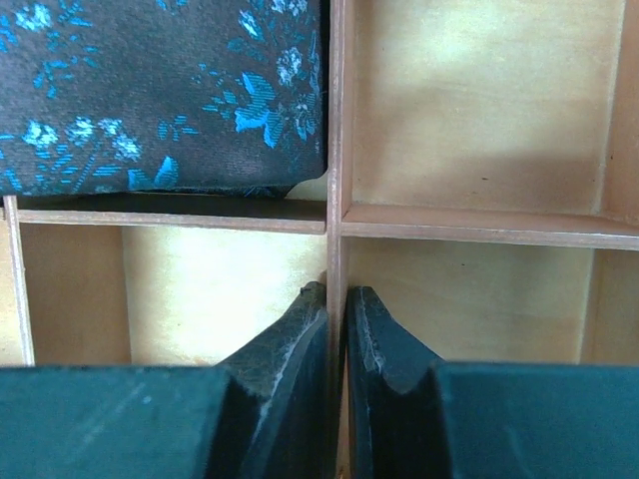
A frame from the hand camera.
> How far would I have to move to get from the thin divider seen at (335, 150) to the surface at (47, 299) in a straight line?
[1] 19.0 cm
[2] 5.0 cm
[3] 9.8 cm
3
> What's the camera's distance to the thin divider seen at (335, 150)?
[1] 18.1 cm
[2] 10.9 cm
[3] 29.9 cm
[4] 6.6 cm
2
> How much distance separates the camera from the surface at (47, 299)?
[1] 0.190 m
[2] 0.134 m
2
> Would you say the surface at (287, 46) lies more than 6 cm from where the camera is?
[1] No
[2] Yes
2
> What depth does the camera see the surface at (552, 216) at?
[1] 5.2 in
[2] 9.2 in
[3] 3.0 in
1
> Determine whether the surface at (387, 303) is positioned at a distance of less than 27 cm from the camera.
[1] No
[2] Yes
2
